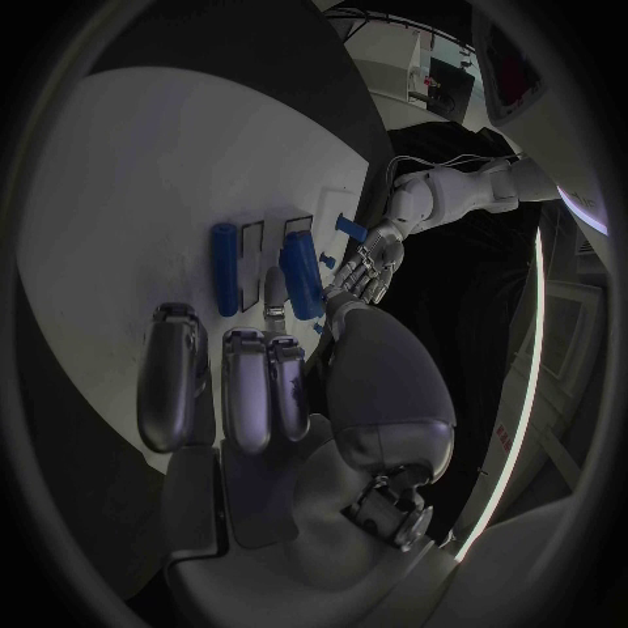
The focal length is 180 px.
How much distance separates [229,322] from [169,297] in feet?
0.198

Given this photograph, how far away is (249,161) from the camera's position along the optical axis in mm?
88

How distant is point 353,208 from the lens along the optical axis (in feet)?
0.918

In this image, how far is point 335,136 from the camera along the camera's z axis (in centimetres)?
14.8

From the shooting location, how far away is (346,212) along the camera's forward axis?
24.7 centimetres

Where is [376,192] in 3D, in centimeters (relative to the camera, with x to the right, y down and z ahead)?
(16.7, -24.4, 38.5)

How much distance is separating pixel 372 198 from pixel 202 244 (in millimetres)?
403

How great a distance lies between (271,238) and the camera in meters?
0.119

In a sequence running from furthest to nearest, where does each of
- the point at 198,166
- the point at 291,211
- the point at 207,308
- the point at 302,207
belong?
1. the point at 302,207
2. the point at 291,211
3. the point at 207,308
4. the point at 198,166

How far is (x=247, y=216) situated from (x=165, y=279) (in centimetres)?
6.2

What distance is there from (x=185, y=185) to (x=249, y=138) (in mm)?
44

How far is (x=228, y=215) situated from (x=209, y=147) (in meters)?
0.035

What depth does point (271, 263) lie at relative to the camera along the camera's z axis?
0.431 ft

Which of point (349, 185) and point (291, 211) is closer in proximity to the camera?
point (291, 211)

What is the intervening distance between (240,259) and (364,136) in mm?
244

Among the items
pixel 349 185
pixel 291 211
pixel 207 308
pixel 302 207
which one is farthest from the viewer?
pixel 349 185

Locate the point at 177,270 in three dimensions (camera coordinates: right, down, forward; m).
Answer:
(-0.072, -0.019, 0.079)

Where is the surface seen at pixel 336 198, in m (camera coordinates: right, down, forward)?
(0.033, -0.115, 0.200)

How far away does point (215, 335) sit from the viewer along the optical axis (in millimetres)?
126

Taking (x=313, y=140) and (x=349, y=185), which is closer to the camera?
(x=313, y=140)

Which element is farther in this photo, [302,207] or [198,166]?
[302,207]

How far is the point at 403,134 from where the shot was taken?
2.905 feet

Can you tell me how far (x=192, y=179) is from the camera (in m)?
0.066
